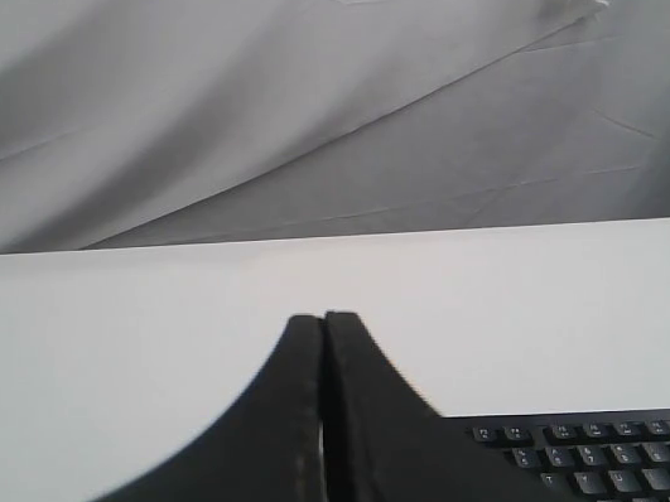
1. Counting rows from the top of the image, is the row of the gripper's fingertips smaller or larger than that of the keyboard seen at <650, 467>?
smaller
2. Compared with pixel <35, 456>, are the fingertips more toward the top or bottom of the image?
top
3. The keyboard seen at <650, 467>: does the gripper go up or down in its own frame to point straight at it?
down
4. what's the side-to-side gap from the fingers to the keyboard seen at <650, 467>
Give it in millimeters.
122 to the right
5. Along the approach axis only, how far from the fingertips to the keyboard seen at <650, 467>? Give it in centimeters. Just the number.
8.5
